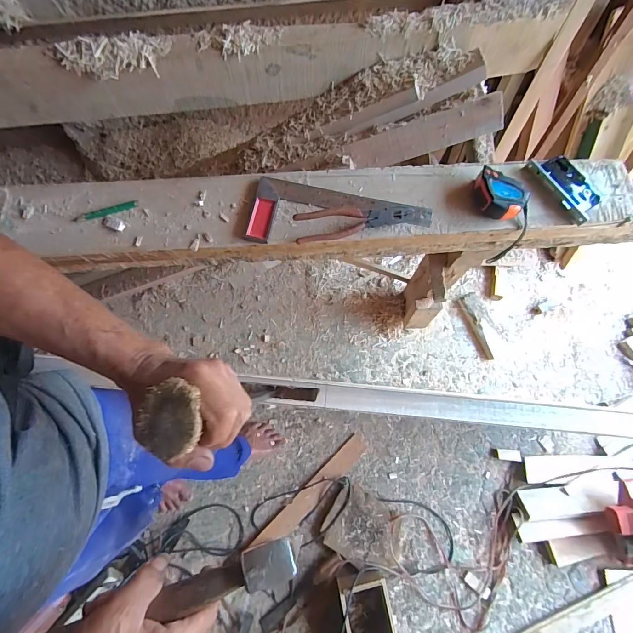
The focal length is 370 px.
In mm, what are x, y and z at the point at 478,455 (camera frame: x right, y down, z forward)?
(517, 445, 1174)

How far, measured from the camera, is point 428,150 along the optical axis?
32.25 inches

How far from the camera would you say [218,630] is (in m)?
1.022

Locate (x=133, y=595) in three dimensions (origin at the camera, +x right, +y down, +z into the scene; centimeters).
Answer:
(-14.8, 22.6, 29.8)

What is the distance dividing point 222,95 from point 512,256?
1.059 metres

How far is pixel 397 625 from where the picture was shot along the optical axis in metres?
1.027

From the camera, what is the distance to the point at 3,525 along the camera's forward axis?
0.950 ft

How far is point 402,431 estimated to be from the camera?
3.939 feet

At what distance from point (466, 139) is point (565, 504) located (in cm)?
106.7

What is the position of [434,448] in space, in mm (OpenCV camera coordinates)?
(380, 425, 1181)

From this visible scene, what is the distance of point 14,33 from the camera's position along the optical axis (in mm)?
817

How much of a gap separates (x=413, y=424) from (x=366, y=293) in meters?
0.465

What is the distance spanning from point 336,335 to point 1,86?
40.47 inches

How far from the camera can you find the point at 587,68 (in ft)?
2.844

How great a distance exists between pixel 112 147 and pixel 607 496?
72.64 inches

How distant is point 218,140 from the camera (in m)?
1.217

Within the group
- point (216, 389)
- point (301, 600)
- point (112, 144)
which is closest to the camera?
point (216, 389)

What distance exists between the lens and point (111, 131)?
46.29 inches

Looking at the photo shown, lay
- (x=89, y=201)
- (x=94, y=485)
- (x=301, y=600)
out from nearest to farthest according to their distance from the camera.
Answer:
(x=94, y=485)
(x=89, y=201)
(x=301, y=600)

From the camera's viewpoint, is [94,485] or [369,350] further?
[369,350]

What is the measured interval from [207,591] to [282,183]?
22.34 inches

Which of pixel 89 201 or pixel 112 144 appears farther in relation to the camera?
pixel 112 144

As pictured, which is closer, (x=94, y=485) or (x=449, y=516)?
(x=94, y=485)
